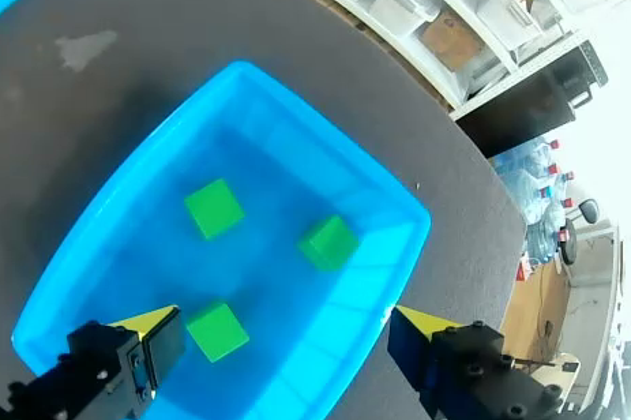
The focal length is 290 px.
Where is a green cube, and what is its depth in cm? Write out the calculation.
Position in the image: (213, 206)
Edges: (203, 188), (226, 230)
Apparent size = √((226 - 203)² + (230 - 188)²) = 48 px
Real size ≈ 3.0 cm
Distance from the camera = focal length × real size / apparent size = 290 × 3.0 / 48 = 18.1 cm
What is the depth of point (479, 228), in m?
0.29
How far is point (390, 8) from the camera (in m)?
1.10
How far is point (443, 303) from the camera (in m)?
0.26
